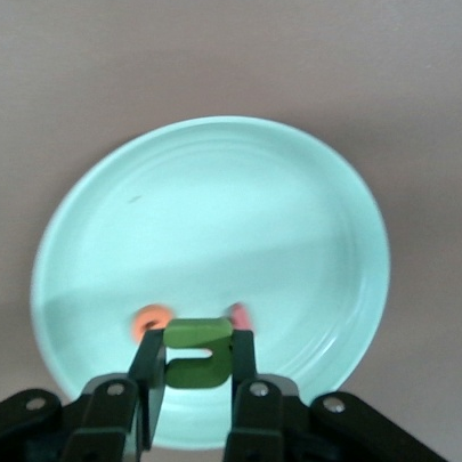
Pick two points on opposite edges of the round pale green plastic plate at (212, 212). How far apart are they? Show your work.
Actual size ≈ 19.2 cm
Opposite edges: (37, 255), (387, 260)
Size in the image = √((387 − 37)² + (260 − 255)²) = 350 px
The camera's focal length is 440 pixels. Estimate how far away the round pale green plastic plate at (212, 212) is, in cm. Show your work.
Depth = focal length × actual size / size in the image = 440 × 19.2 / 350 = 24.1 cm
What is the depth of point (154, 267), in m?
0.255
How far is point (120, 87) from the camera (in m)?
0.233
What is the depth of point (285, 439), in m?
0.105
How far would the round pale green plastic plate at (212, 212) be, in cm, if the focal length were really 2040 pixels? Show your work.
Depth = focal length × actual size / size in the image = 2040 × 19.2 / 350 = 111.9 cm
